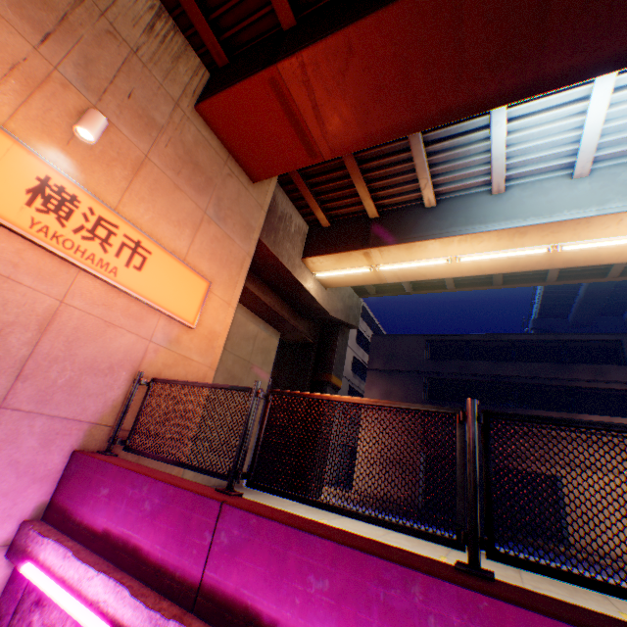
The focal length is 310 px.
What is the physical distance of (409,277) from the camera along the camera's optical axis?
1090 centimetres

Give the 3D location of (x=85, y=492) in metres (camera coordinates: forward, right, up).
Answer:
(4.04, -2.93, -2.30)

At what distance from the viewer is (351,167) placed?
28.7ft

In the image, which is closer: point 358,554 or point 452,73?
point 358,554

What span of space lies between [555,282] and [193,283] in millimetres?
12978

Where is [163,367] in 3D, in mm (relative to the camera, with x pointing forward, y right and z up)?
(5828, -2796, -1011)

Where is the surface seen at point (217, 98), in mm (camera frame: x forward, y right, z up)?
(6398, -1950, 4389)

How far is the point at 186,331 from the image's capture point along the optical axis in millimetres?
6312

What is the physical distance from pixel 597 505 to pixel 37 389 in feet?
77.5

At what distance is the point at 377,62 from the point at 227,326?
19.2 ft

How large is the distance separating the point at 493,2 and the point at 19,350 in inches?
314

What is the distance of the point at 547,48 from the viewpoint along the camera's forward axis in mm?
4730

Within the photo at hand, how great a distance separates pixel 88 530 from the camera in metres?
3.73

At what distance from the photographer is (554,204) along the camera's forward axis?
7770mm

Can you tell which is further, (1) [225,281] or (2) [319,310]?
(2) [319,310]

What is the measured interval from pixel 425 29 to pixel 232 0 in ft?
13.3

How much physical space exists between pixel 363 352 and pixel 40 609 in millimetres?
31335

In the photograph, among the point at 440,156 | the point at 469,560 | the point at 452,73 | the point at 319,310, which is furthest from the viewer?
the point at 319,310

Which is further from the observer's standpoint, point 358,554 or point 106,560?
point 106,560

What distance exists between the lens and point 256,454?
385cm

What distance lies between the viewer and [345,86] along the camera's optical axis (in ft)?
18.8

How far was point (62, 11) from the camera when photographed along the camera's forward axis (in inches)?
182

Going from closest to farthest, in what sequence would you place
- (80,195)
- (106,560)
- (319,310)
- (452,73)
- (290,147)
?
(106,560) < (80,195) < (452,73) < (290,147) < (319,310)
